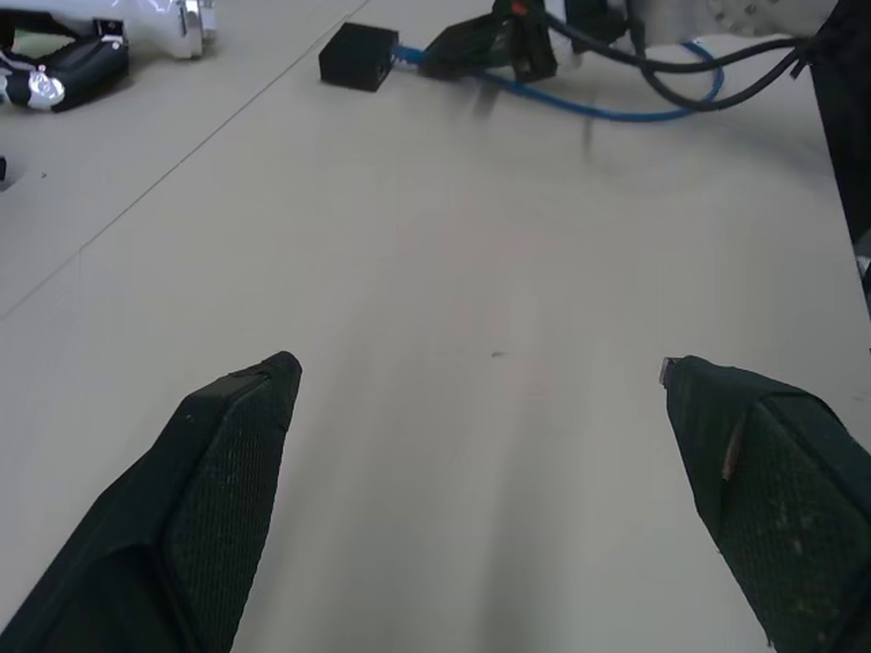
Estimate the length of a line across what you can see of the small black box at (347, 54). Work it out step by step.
True size ≈ 5.0 cm
Opposite edges: (323, 49), (391, 63)
Apparent size = √((391 - 323)² + (63 - 49)²) = 69 px
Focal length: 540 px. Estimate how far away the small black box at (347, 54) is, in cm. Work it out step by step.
Distance from the camera = focal length × true size / apparent size = 540 × 5.0 / 69 = 39.1 cm
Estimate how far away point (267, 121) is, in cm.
36.2
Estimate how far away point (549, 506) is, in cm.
19.8
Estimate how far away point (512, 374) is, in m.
0.236
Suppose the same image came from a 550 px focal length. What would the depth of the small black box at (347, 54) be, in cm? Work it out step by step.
Distance from the camera = focal length × true size / apparent size = 550 × 5.0 / 69 = 39.9 cm
